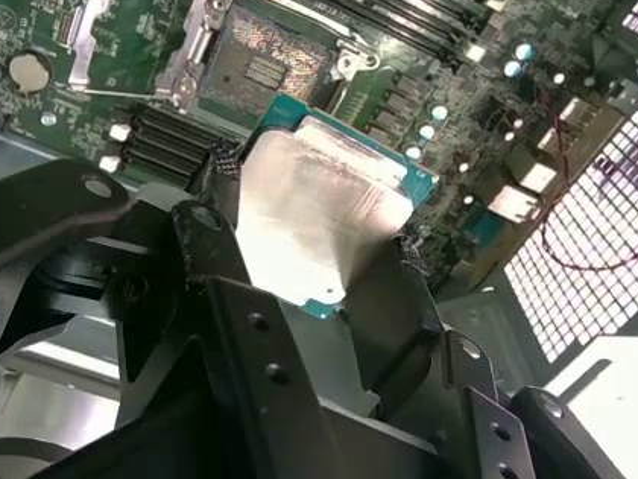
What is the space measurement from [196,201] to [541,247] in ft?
0.824

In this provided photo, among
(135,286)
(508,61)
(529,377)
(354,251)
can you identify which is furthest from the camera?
(508,61)

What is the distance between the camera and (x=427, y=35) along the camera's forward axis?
1.015 feet

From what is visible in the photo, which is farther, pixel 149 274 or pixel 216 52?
pixel 216 52

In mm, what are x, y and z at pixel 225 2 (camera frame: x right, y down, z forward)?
(-45, -114, 289)

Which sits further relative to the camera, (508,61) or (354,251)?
(508,61)

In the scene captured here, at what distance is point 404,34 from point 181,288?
0.818 ft

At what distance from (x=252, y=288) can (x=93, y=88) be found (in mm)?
264

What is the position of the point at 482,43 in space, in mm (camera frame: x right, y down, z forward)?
(78, -94, 299)

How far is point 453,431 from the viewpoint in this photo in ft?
0.300

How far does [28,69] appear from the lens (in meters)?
0.302

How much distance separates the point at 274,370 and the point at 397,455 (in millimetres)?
22

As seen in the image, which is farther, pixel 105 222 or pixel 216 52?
pixel 216 52

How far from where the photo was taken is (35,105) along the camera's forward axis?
31.8 centimetres

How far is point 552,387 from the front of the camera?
0.265 metres

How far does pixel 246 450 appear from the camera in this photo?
0.066 metres

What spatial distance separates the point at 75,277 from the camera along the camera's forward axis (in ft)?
0.328

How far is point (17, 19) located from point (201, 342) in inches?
10.99

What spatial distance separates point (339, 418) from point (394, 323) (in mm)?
48

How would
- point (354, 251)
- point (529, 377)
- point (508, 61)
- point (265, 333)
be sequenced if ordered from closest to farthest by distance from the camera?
1. point (265, 333)
2. point (354, 251)
3. point (529, 377)
4. point (508, 61)

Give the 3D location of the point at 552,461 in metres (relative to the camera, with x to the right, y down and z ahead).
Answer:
(0.040, 0.038, 0.105)

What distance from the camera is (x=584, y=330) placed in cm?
27.7

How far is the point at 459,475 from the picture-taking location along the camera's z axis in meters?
0.083
